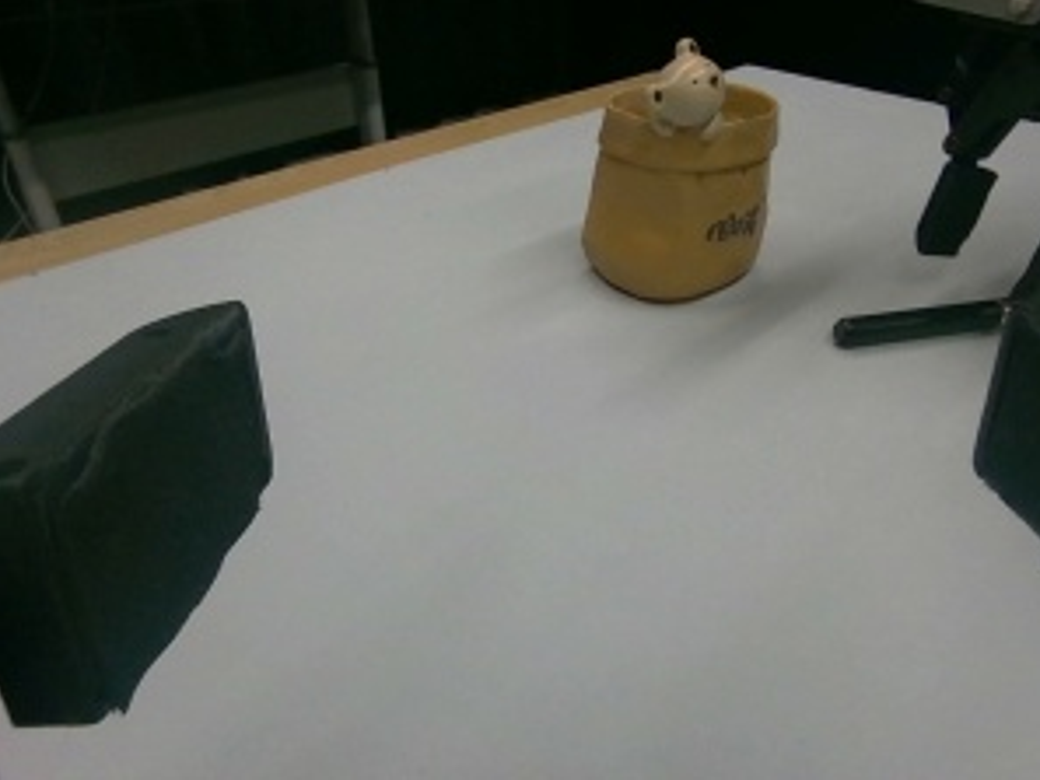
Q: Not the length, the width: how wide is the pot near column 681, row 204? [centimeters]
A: About 7.6 centimeters
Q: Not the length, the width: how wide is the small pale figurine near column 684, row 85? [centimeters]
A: About 2.7 centimeters
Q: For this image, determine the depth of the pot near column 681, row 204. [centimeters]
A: About 31.4 centimeters
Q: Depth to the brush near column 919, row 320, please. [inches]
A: About 12.3 inches
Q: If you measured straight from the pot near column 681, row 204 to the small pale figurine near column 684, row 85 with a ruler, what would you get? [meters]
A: About 0.050 meters
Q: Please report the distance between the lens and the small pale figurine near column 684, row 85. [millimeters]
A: About 283 millimeters
